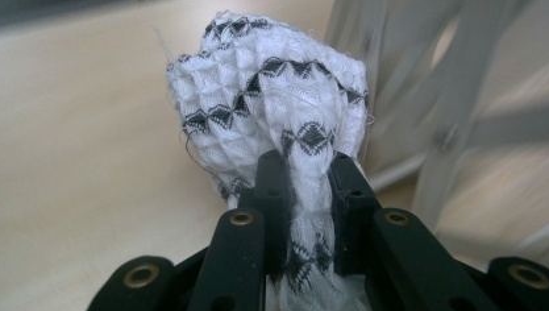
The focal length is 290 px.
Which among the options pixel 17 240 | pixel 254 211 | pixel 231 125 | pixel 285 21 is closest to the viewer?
pixel 254 211

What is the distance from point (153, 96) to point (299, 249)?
201 millimetres

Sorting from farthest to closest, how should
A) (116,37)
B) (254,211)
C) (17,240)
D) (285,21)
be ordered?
(285,21) > (116,37) > (17,240) > (254,211)

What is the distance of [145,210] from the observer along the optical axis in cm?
18.6

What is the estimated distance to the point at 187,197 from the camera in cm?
19.3

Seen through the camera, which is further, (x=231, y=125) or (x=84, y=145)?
(x=84, y=145)

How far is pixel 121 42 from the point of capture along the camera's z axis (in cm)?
26.2

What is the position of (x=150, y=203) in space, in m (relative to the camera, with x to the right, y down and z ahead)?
(-0.082, 0.032, 0.188)

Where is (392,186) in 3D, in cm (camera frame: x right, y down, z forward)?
(8.8, 2.3, 21.3)

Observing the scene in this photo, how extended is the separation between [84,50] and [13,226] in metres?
0.158

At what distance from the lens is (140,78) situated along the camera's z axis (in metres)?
0.242

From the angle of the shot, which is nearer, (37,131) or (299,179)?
(299,179)

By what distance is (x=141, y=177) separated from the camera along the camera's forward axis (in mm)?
197

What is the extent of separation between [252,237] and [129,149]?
0.175 metres

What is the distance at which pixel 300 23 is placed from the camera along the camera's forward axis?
1.010 feet

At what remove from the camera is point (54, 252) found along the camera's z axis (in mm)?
166

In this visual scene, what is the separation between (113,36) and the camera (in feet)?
0.870

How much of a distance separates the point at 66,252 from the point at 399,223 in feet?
0.610

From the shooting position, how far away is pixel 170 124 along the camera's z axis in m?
0.222

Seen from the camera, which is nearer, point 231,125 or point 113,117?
point 231,125

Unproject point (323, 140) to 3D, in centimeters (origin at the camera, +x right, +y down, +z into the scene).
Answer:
(1.6, -0.5, 9.3)
